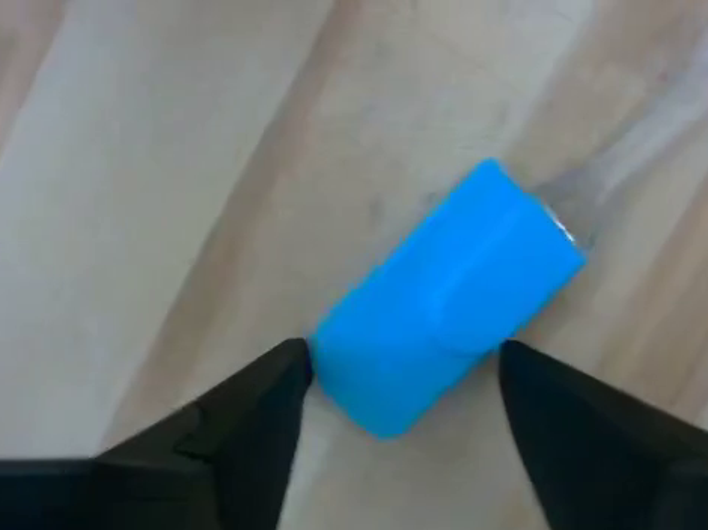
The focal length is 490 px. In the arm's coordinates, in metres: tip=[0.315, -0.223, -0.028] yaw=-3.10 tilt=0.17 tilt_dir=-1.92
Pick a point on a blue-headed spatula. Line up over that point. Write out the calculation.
Blue-headed spatula: at (452, 294)
Spot straight below the gripper: (403, 360)
Error right in the picture ≈ 0.009 m
Error up in the picture ≈ 0.017 m
Picture right, in the arm's axes = (cos(yaw), sin(yaw)) = (cos(-3.10), sin(-3.10)) = (-0.999, -0.042)
Picture up, in the arm's axes = (-sin(yaw), cos(yaw)) = (0.042, -0.999)
Move = error right × picture right + error up × picture up = 0.009 × (-0.999, -0.042) + 0.017 × (0.042, -0.999) = (-0.008, -0.017) m
Target = tip + move = (0.315, -0.223) + (-0.008, -0.017) = (0.307, -0.240) m
Distance to move = √((-0.008)² + (-0.017)²) = 0.019 m
Lined up already (within 0.02 m)? 0.019 < 0.02, so yes
